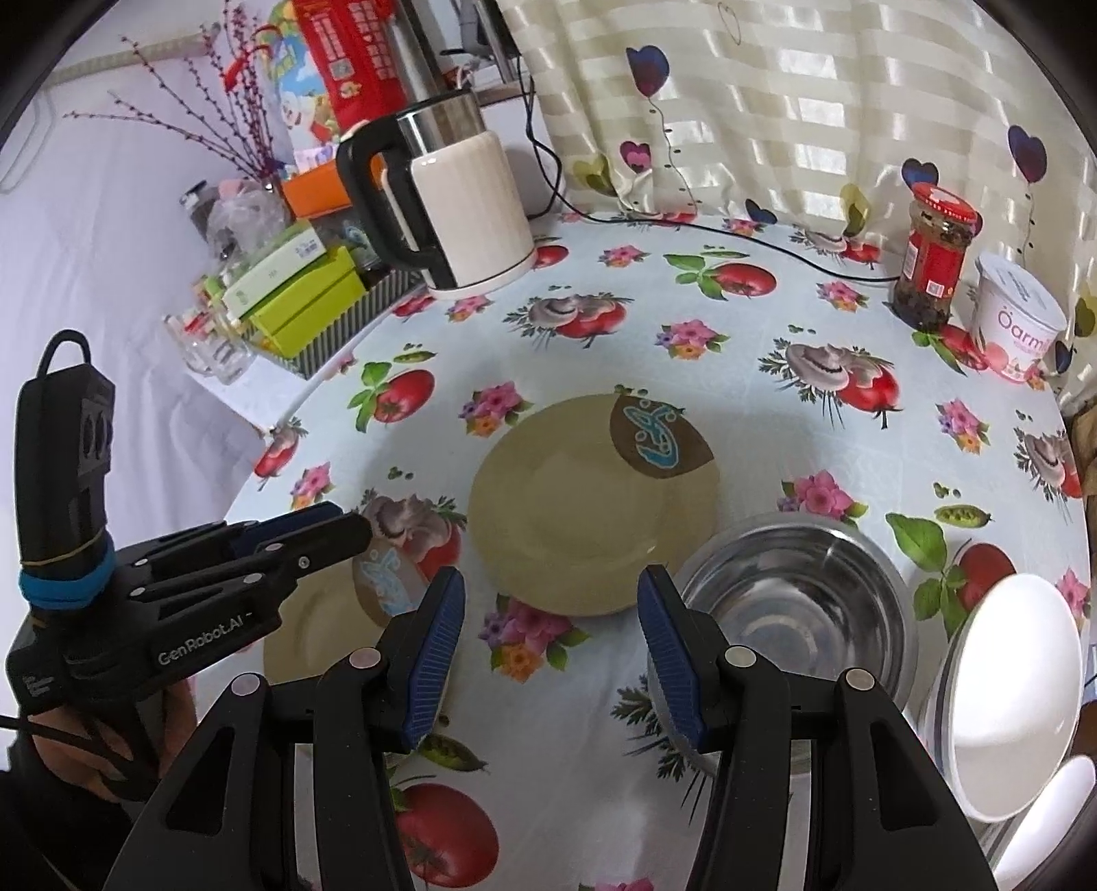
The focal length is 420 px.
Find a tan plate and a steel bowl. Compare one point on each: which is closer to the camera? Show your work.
Tan plate: at (596, 490), depth: about 25.3 cm
Steel bowl: at (797, 589), depth: about 18.1 cm
Compare the depths: 18.1 < 25.3
Closer to the camera: steel bowl
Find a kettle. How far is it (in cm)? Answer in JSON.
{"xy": [443, 214], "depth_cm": 37.1}
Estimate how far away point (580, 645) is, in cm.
20.7
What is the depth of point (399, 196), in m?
0.353
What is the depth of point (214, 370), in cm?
55.0
